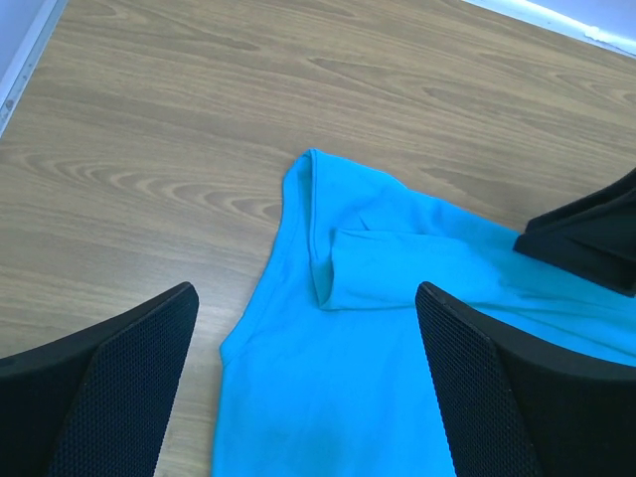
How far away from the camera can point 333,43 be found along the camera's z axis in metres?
0.401

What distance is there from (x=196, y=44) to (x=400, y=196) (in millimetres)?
243

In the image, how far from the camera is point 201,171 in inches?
13.25

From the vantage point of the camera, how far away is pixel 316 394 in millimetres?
302

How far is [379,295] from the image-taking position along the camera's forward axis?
32.8cm

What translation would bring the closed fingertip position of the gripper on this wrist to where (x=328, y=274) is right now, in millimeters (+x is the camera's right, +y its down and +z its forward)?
(13, 7, 175)

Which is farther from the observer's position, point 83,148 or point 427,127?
point 427,127

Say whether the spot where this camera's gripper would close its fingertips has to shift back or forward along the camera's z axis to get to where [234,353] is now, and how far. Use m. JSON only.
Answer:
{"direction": "forward", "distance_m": 0.147}

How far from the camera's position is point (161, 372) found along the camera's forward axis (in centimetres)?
11.7

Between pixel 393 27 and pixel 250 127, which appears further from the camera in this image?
pixel 393 27

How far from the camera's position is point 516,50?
448 mm

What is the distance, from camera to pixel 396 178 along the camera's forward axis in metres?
0.371

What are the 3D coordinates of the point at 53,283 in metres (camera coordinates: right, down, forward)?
(-0.202, 0.031, 0.291)

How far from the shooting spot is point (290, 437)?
290 millimetres

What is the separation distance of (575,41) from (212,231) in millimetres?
490

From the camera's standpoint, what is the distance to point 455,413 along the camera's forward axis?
110 millimetres

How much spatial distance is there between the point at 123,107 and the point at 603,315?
0.485 metres

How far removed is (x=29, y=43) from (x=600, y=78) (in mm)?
607

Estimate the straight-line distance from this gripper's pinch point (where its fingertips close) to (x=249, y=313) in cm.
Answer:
16.9

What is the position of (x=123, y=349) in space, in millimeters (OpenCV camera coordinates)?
(-49, 26, 96)

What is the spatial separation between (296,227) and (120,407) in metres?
0.248

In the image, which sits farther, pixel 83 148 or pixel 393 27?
pixel 393 27

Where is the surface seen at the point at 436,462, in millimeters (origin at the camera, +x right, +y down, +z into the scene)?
(92, 173, 305)

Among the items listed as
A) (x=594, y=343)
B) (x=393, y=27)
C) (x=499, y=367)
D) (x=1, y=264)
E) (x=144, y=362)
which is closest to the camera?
(x=499, y=367)

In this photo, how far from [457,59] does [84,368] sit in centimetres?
46.1

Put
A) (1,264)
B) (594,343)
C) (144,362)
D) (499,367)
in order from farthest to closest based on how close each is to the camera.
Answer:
(594,343)
(1,264)
(144,362)
(499,367)

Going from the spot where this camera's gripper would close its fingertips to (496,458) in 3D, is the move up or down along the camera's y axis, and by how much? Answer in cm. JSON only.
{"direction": "down", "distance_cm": 2.9}
